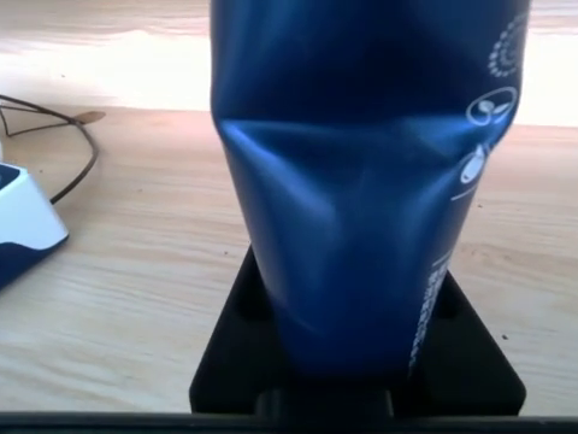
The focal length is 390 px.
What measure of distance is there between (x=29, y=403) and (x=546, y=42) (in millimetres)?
508

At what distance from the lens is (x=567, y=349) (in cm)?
22.8

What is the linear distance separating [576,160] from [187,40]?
457 millimetres

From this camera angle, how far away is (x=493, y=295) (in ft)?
0.853

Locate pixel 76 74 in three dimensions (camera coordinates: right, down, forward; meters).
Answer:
(-0.307, -0.207, 0.587)

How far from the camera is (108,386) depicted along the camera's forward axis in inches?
9.30

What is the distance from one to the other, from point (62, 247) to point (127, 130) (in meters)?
0.232

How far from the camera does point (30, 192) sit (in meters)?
0.304

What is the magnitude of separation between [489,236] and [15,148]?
1.807 feet

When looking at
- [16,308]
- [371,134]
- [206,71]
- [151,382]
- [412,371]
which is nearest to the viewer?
[371,134]

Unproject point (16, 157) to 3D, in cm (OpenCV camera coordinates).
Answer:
(-32.9, -7.2, 49.2)

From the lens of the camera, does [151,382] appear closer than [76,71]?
Yes

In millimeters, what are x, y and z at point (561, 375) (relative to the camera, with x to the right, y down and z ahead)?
(153, 89, 216)

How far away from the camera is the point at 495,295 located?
26.0 cm

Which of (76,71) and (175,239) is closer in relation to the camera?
(175,239)

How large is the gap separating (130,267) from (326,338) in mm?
283

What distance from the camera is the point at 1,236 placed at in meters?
0.293

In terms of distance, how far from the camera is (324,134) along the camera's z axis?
0.162ft

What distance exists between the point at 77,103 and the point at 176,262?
0.436 meters

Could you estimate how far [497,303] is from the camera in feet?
0.838

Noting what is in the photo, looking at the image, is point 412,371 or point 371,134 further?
point 412,371

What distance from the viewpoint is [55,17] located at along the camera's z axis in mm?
539

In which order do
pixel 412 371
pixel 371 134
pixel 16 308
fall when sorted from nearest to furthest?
pixel 371 134 → pixel 412 371 → pixel 16 308
